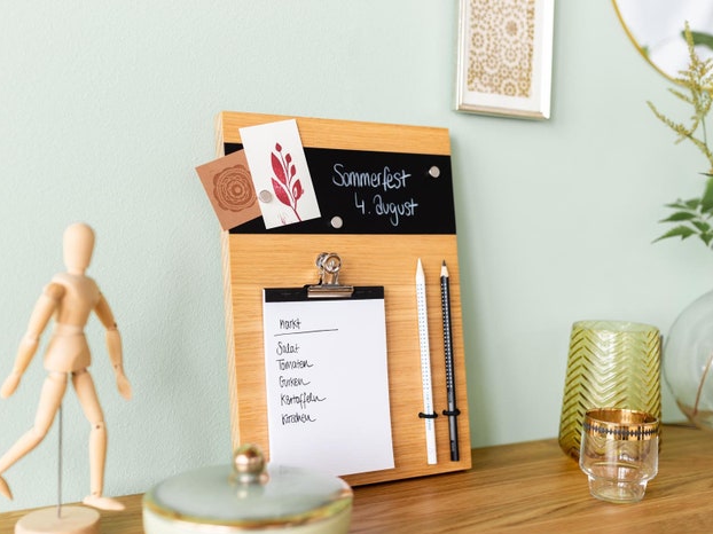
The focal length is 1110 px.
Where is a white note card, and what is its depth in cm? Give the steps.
Pixel: (328, 382)
Edges: (303, 290), (342, 473)
Size in the image = sqrt((342 - 303)^2 + (473 - 290)^2) = 187 px
Physical size ≈ 15.9 cm
Distance from the camera = focal length * physical size / size in the image = 1110 * 15.9 / 187 = 94.4 cm
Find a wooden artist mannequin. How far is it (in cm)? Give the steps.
Pixel: (65, 363)
Edges: (79, 224), (84, 501)
Size in the image = sqrt((84 - 79)^2 + (501 - 224)^2) = 277 px
Physical size ≈ 20.4 cm
Distance from the camera = focal length * physical size / size in the image = 1110 * 20.4 / 277 = 81.7 cm
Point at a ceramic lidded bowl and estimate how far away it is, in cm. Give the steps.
Pixel: (247, 520)
Edges: (143, 525), (350, 513)
Size in the image = sqrt((350 - 143)^2 + (525 - 513)^2) = 207 px
Physical size ≈ 14.0 cm
Distance from the camera = focal length * physical size / size in the image = 1110 * 14.0 / 207 = 75.1 cm
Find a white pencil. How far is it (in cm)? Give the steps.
Pixel: (424, 362)
Edges: (420, 259), (431, 463)
Size in the image = sqrt((431 - 420)^2 + (463 - 259)^2) = 204 px
Physical size ≈ 18.2 cm
Distance from the camera = focal length * physical size / size in the image = 1110 * 18.2 / 204 = 99.0 cm
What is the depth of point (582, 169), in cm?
113.6
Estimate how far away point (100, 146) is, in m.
0.907
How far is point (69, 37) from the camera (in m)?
0.891
